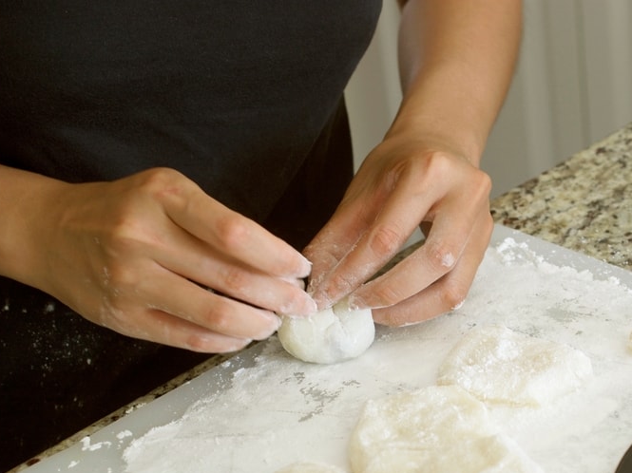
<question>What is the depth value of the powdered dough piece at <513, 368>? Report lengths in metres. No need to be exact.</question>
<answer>0.88 m</answer>
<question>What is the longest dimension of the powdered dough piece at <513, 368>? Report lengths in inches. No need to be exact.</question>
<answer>3 in</answer>
